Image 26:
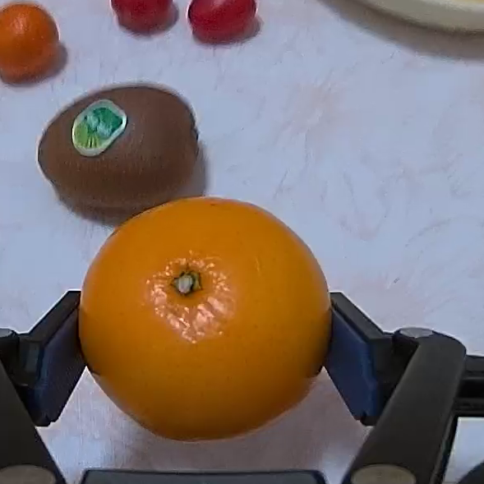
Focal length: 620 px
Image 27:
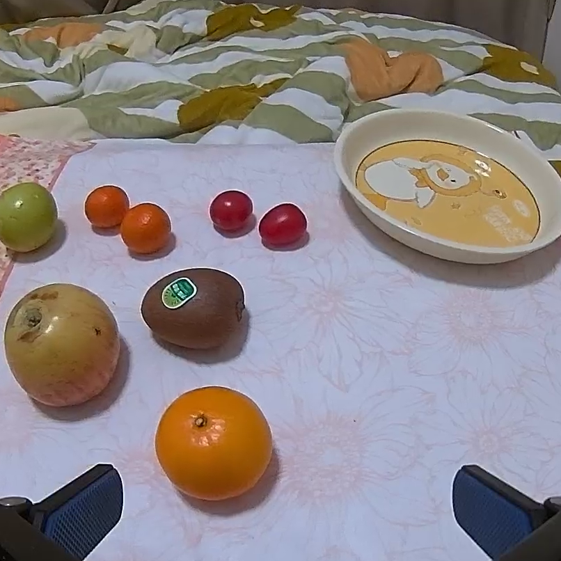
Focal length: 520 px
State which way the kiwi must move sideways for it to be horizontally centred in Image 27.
Right.
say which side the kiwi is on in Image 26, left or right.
Left.
